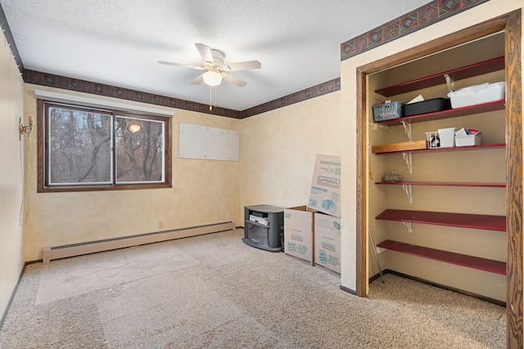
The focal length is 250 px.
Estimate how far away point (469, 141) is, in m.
2.119
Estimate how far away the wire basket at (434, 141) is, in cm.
232.4
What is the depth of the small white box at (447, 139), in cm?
221.7
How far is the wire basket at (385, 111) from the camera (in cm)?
258.6
